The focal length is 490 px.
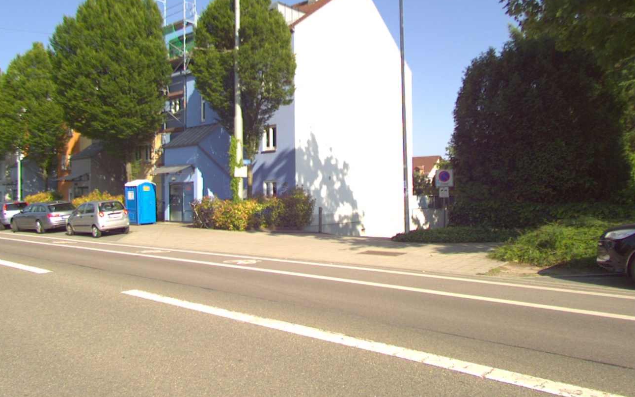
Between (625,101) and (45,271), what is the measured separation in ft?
54.5

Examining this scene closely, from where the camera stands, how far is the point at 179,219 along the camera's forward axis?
26.3 meters

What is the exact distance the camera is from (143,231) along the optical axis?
2205cm

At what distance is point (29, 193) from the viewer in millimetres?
38519

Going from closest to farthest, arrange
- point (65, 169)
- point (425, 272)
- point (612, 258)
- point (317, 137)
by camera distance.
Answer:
point (612, 258) → point (425, 272) → point (317, 137) → point (65, 169)

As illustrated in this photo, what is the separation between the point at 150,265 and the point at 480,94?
1158 cm

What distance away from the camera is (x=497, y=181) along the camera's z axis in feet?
51.7

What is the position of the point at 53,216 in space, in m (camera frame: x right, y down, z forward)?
(-12.50, 0.84, 22.69)

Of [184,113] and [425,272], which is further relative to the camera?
[184,113]

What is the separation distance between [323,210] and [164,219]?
27.9 feet

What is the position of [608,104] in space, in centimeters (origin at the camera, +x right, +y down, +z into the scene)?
(835, -264, 1441)

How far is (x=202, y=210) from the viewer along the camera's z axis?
843 inches

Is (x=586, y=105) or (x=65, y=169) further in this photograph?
(x=65, y=169)

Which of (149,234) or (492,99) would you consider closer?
(492,99)

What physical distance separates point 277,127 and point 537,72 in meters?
12.4

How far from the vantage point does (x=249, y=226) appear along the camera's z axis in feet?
68.8

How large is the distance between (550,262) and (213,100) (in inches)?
585

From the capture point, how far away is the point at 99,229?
1972 cm

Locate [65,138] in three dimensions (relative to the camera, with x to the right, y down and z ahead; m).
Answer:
(-20.55, -4.77, 38.95)

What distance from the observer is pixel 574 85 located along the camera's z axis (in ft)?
47.3

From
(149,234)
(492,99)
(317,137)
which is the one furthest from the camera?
(317,137)

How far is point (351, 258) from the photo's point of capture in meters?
12.8

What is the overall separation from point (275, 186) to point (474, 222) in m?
11.0
